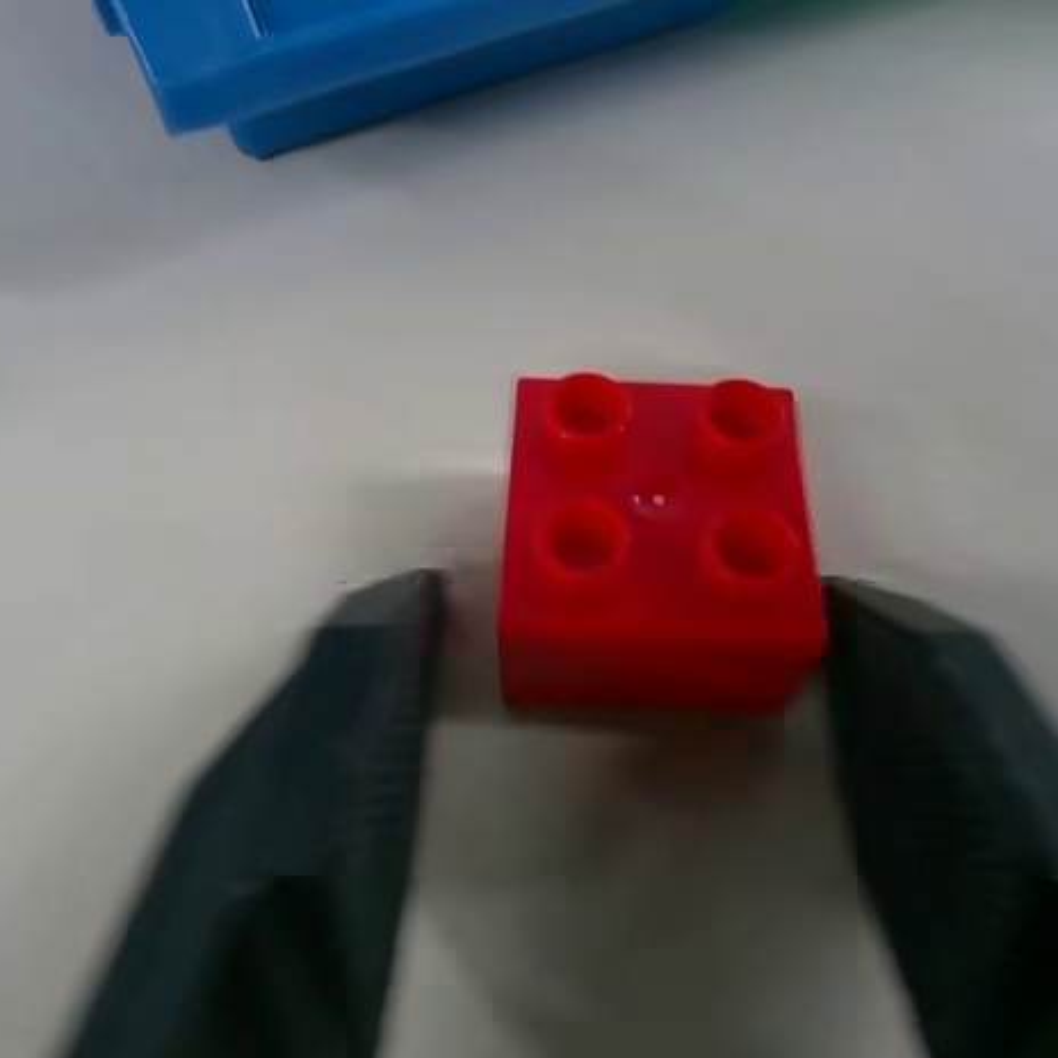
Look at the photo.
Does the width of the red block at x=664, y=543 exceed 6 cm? No
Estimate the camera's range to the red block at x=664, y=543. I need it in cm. 8.7
